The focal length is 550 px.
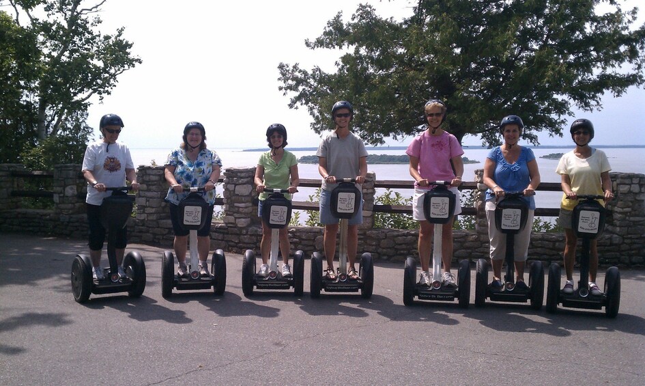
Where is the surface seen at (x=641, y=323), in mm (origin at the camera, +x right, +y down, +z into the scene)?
(3329, 1359, 5758)

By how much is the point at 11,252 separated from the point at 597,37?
13.2 m

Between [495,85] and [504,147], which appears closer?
[504,147]

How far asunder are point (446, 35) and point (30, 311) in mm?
9981

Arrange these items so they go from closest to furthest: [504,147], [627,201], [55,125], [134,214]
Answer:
[504,147] → [627,201] → [134,214] → [55,125]

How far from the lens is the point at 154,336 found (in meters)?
5.15

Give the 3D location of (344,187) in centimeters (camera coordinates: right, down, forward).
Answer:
(25, -6, 640)

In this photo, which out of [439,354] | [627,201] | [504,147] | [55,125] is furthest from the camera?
[55,125]

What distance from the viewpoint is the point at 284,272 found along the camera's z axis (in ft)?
22.2

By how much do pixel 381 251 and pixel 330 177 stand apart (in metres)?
3.53

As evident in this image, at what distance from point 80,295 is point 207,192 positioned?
1.83m

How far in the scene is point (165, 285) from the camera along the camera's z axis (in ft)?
21.4

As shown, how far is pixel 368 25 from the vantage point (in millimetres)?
13922

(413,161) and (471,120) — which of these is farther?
(471,120)

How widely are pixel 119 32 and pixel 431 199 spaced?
1710cm

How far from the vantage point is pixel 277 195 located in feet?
21.7

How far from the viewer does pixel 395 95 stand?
13852 mm

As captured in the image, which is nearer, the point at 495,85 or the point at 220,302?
the point at 220,302

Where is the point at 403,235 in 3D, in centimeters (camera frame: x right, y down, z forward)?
(139, 72, 945)

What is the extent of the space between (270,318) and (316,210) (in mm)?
4600

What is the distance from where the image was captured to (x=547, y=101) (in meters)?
13.3

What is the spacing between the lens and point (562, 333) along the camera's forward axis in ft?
17.6

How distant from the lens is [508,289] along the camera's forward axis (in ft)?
20.2
